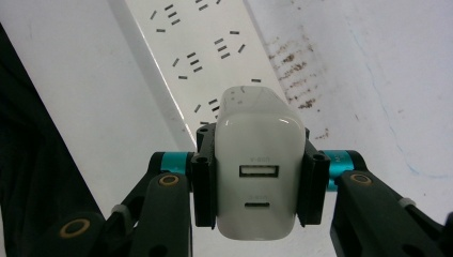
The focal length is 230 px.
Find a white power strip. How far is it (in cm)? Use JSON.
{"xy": [200, 34], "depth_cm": 18.8}
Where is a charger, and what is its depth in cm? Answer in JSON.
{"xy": [260, 130], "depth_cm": 7.7}
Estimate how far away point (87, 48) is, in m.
0.224
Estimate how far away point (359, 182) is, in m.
0.069
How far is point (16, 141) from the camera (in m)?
0.251
